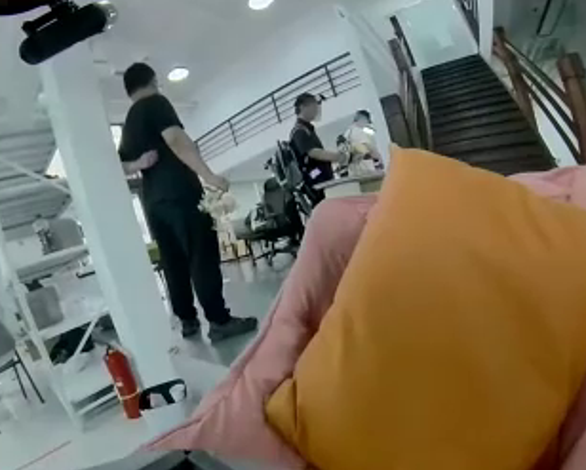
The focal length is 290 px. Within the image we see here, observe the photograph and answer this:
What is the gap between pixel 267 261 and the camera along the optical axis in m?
4.206

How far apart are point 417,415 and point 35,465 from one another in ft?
5.788

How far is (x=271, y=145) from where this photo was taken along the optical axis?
7077 mm

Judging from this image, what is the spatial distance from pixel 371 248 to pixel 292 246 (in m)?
3.784

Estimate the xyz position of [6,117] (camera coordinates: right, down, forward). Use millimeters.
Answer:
(-2734, -1487, 2072)

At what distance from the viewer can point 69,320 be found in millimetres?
1309

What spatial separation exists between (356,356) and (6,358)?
2.327 m

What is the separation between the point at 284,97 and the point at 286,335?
7.119m

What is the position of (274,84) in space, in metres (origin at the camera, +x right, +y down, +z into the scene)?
(-0.253, -3.488, 6.849)

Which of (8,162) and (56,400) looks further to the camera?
(56,400)

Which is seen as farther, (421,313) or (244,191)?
(244,191)

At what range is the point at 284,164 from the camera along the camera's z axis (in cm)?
296.3

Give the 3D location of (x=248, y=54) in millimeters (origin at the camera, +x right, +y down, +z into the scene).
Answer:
(-789, -4344, 6799)

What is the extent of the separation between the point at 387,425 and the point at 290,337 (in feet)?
0.773

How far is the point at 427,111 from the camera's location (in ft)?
13.855

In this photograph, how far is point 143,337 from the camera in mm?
1325

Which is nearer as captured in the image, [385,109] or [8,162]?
[8,162]

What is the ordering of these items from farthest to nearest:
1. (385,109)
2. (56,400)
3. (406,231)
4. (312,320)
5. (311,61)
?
(311,61) → (385,109) → (56,400) → (312,320) → (406,231)

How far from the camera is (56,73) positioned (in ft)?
3.995

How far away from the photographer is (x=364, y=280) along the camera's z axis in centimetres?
40.9

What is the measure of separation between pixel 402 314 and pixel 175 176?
1.422m

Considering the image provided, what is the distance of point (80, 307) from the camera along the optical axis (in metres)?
1.506

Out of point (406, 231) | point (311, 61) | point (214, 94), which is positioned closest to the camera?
point (406, 231)
